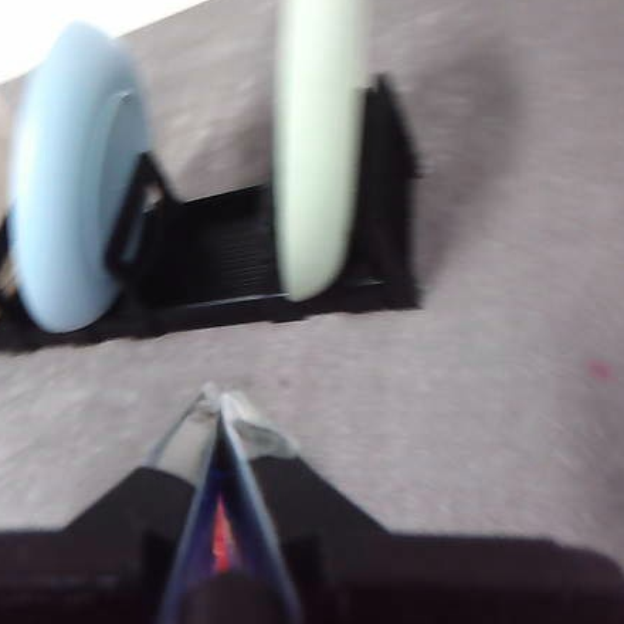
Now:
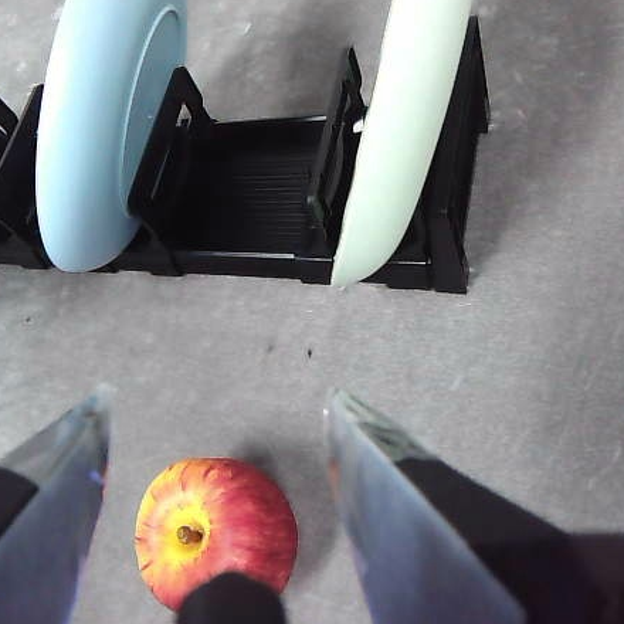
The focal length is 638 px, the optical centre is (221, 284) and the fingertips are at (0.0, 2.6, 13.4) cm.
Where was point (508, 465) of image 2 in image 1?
[482, 452]
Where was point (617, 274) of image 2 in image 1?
[553, 270]
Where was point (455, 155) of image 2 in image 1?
[382, 171]
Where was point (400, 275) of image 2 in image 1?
[358, 300]
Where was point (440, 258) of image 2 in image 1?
[390, 278]
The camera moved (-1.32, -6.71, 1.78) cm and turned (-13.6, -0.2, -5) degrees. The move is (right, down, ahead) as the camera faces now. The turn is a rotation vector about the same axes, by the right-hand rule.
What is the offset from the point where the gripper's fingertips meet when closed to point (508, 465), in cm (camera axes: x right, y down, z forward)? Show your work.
Match in image 1: (482, 452)
Lens distortion: small
With the camera's turn undone = (482, 452) rotated by (13.6, 0.2, 5) degrees = (466, 318)
Shift in y = 318 − 465 = -147 px
Pixels from centre = 318 − 284 = 34 px
Depth = (focal length × move down − pixels from centre × move ahead) / shift = (638 × (-6.71) − 34 × 1.78) / (-147) = (-4280.98 − 60.52) / (-147) = -4341.5 / (-147) = 29.5 cm
Right of the camera = (x − centre x) × depth / focal length = (508 − 221) × 29.5 / 638 = 13.3 cm
Down from the camera = (y − centre y) × depth / focal length = (465 − 284) × 29.5 / 638 = 8.4 cm
Offset = (right, down, depth) − fingertips = (13.3, 8.4, 29.5) − (0.0, 2.6, 13.4) = (13.3, 5.8, 16.1) cm
Between the fingers? no
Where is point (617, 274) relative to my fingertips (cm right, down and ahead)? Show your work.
Match in image 1: (553, 270)
Lens distortion: small
With the camera's turn undone = (553, 270) rotated by (13.6, 0.2, 5) degrees = (572, 145)
Shift in y = 145 − 274 = -129 px
Pixels from centre = 145 − 284 = -139 px
Depth = (focal length × move down − pixels from centre × move ahead) / shift = (638 × (-6.71) − (-139) × 1.78) / (-129) = (-4280.98 − (-247.42)) / (-129) = -4033.56 / (-129) = 31.3 cm
Right of the camera ≈ 19.3 cm
Down from the camera ≈ -0.5 cm
Offset = (right, down, depth) − fingertips = (19.3, -0.5, 31.3) − (0.0, 2.6, 13.4) = (19.3, -3.1, 17.9) cm
Between the fingers? no
